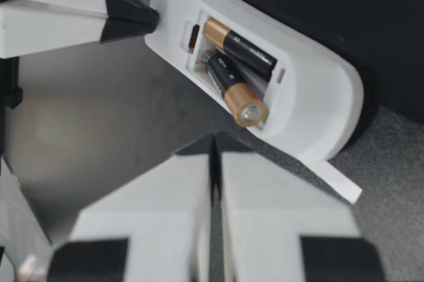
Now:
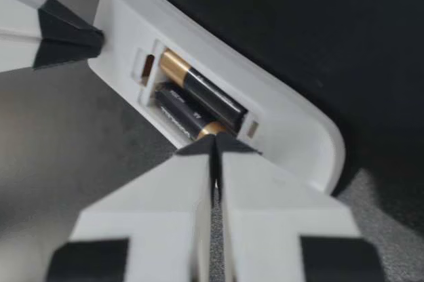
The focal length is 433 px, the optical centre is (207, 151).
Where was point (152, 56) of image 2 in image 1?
[197, 26]
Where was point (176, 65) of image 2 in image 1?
[217, 31]
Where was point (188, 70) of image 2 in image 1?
[227, 34]
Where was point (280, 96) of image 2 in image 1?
[305, 47]
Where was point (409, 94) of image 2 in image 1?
[418, 35]
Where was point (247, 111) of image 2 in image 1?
[276, 61]
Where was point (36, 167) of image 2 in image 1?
[100, 147]
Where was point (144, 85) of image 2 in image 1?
[191, 52]
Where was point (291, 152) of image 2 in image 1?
[314, 93]
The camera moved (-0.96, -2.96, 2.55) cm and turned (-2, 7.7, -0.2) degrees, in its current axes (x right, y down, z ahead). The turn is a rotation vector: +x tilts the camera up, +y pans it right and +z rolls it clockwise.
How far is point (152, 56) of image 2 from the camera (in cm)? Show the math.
In image 1: (197, 26)
Lens distortion: small
With the camera's turn undone = (197, 26) rotated by (2, -7.7, 0.2) degrees = (138, 8)
Parallax in y = 8 - 56 = -48 px
Pixels from centre = 8 - 151 = -143 px
Depth = (focal length * move down - pixels from centre * move ahead) / parallax = (433 * (-2.96) - (-143) * 2.55) / (-48) = (-1281.68 - (-364.65)) / (-48) = -917.03 / (-48) = 19.1 cm
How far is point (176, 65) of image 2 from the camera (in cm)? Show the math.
In image 1: (217, 31)
Lens distortion: small
With the camera's turn undone = (217, 31) rotated by (2, -7.7, 0.2) degrees = (159, 14)
Parallax in y = 14 - 65 = -51 px
Pixels from centre = 14 - 151 = -137 px
Depth = (focal length * move down - pixels from centre * move ahead) / parallax = (433 * (-2.96) - (-137) * 2.55) / (-51) = (-1281.68 - (-349.35)) / (-51) = -932.33 / (-51) = 18.3 cm
